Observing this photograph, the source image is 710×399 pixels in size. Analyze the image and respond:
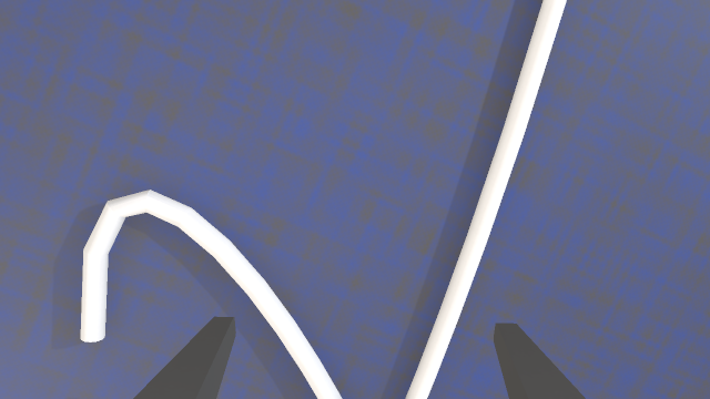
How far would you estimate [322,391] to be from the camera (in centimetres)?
16.5

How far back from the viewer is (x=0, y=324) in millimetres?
155

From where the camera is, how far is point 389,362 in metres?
0.174

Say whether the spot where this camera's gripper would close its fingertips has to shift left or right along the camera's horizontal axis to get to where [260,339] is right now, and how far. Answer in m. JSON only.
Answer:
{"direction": "left", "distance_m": 0.031}

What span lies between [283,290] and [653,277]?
12.4 centimetres

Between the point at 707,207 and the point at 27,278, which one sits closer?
the point at 27,278

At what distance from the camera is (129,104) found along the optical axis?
0.149 m

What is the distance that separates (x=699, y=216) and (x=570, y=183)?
0.048 meters

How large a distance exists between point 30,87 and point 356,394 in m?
0.132

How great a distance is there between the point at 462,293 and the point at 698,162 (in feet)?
0.295

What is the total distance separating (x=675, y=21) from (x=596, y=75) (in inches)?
1.17

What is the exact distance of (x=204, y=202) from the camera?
6.16 inches

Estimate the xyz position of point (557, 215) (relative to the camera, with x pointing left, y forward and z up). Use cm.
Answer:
(-6.5, 17.2, -0.5)

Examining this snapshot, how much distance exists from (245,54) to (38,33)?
0.054 metres

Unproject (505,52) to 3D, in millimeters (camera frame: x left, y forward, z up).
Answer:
(-45, 160, 44)

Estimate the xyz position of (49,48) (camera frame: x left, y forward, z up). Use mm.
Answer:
(82, 144, 41)

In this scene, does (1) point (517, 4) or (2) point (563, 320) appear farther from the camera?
(2) point (563, 320)

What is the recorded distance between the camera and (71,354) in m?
0.159

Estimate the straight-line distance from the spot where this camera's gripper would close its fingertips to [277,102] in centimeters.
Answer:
7.3

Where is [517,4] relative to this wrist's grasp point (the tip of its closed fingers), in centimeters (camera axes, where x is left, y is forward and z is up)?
(-4.6, 4.6, 8.5)

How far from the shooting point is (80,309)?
0.157 metres

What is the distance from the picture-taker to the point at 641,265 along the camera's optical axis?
0.179 m

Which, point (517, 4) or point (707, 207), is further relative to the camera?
point (707, 207)

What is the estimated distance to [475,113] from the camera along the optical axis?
0.533 feet
